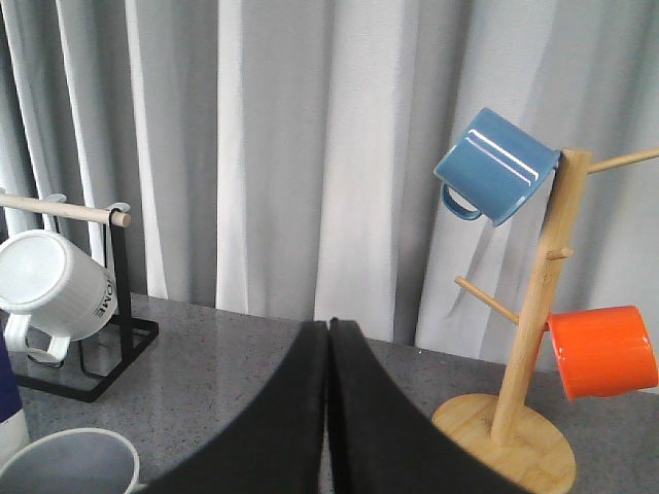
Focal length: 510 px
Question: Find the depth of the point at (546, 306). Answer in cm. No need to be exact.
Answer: 42 cm

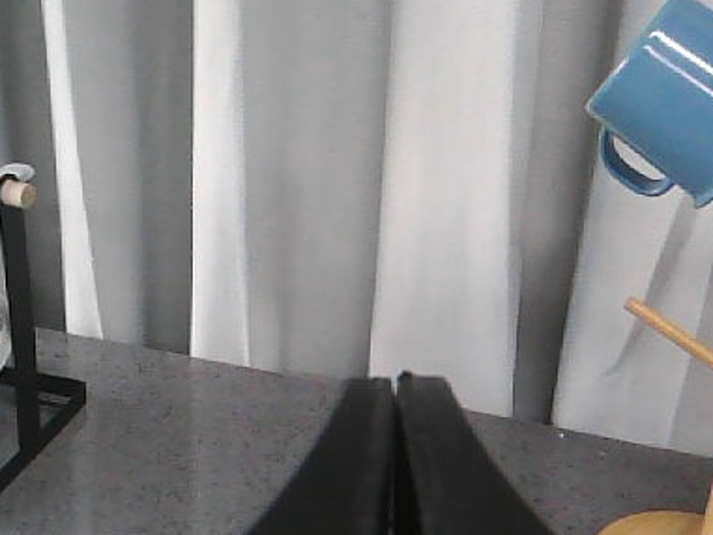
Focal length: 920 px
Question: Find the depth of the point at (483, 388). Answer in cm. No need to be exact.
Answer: 64 cm

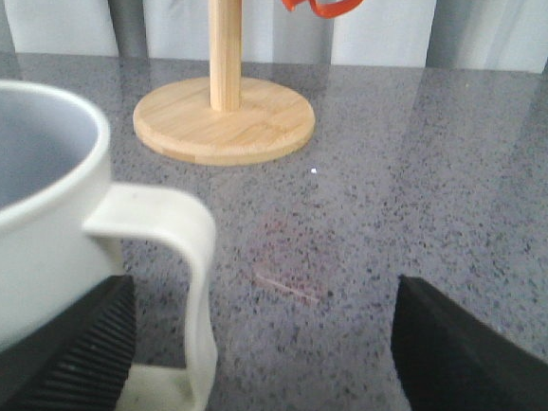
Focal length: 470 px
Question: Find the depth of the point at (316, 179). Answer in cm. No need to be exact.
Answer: 29 cm

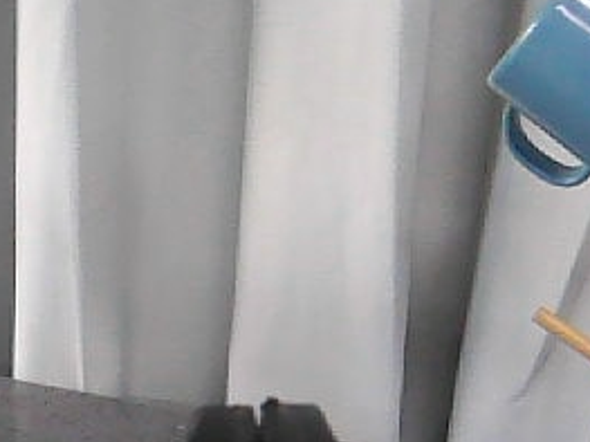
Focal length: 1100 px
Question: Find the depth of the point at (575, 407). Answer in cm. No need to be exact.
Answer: 61 cm

